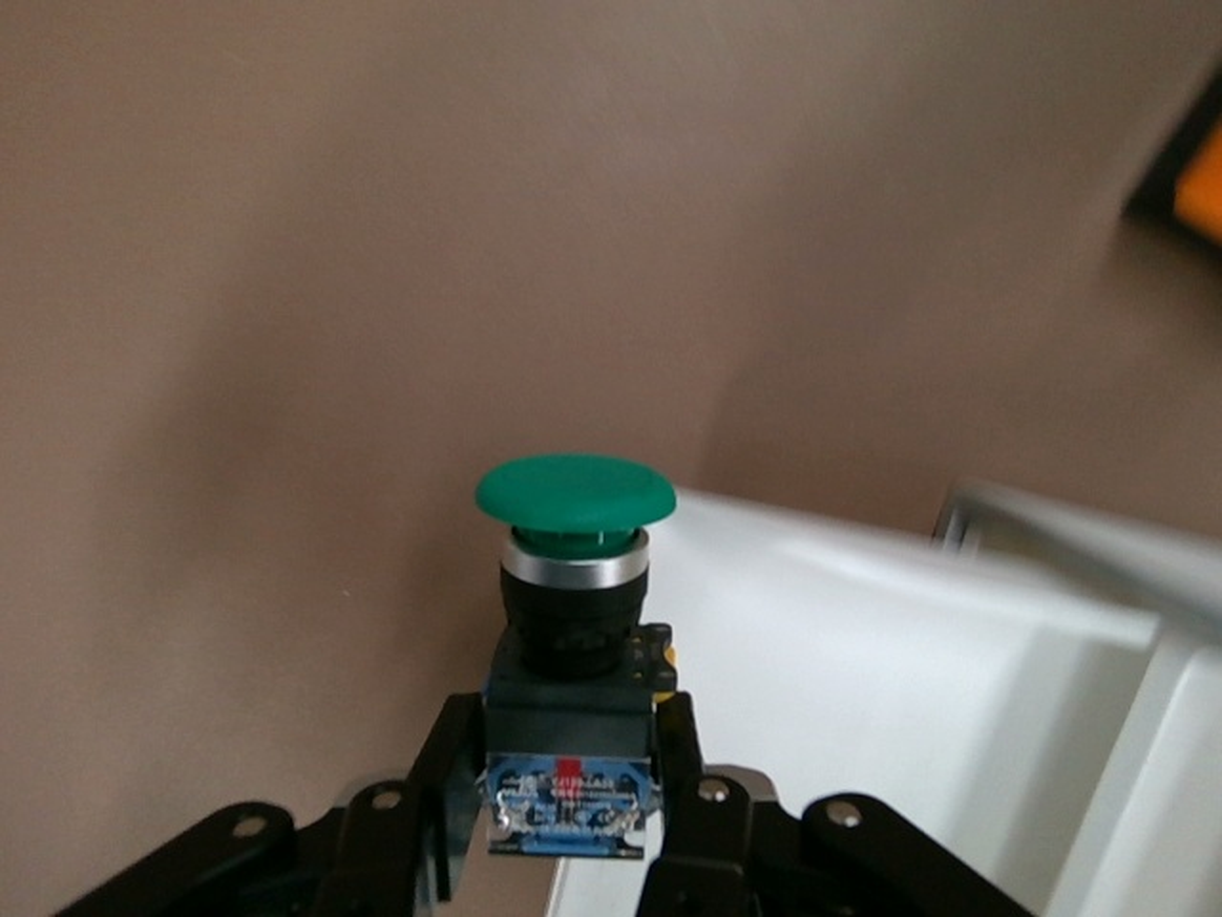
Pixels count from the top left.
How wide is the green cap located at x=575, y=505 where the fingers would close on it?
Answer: 3.8 centimeters
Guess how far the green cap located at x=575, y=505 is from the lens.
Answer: 13.5 centimeters
